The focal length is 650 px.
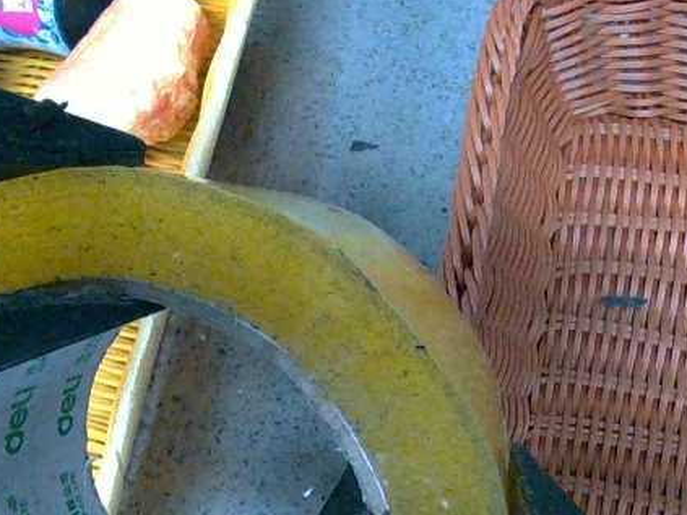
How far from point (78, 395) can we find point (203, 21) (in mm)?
218

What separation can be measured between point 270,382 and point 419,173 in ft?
0.378

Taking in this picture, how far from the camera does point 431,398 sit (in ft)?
0.252

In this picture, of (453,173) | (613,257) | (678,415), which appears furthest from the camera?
(453,173)

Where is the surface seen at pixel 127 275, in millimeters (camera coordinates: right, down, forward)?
(-28, 2, 86)

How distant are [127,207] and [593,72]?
9.09 inches

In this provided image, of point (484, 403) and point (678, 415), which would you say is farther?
point (678, 415)

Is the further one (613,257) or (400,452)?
(613,257)

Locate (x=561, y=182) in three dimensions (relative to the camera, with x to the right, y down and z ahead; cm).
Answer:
(9.0, -3.1, 26.9)

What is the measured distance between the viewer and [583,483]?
226 mm

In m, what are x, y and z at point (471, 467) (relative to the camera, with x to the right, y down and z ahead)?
(0.016, 0.025, 0.076)

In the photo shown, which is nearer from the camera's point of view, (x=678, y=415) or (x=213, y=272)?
(x=213, y=272)

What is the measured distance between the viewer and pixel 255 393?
0.275m

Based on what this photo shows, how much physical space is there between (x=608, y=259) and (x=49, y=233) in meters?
0.219

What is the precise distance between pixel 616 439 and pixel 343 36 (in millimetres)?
231

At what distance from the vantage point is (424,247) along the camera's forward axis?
28.3 centimetres

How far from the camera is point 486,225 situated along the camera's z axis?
0.215 m

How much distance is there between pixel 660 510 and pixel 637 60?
6.78 inches

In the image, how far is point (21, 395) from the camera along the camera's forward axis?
11.8cm

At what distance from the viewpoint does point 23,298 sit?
3.35 inches

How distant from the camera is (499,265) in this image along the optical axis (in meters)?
0.224

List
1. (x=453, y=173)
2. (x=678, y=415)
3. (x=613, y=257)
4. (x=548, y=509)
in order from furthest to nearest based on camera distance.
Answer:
(x=453, y=173), (x=613, y=257), (x=678, y=415), (x=548, y=509)

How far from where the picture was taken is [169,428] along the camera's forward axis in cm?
27.8
